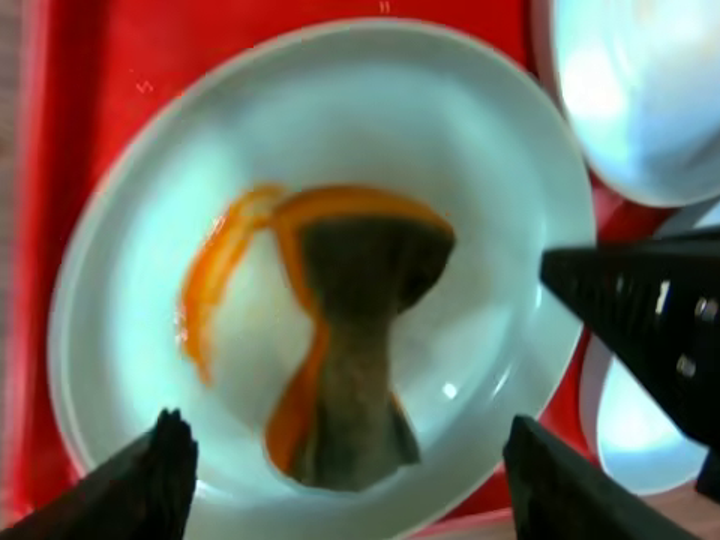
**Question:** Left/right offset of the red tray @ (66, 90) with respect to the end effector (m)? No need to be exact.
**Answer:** left 0.07 m

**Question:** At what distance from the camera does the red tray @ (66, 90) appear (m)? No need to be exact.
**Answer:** 0.12 m

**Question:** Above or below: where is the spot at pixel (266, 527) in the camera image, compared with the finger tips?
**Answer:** below

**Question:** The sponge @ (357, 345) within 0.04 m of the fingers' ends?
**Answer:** no

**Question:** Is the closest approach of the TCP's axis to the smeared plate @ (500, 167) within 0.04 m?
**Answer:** no

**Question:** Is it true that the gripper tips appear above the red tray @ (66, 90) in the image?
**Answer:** no

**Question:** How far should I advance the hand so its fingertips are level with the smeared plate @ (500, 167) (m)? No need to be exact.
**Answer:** 0.10 m

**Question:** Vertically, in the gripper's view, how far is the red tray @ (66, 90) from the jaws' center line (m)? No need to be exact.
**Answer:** up 0.06 m

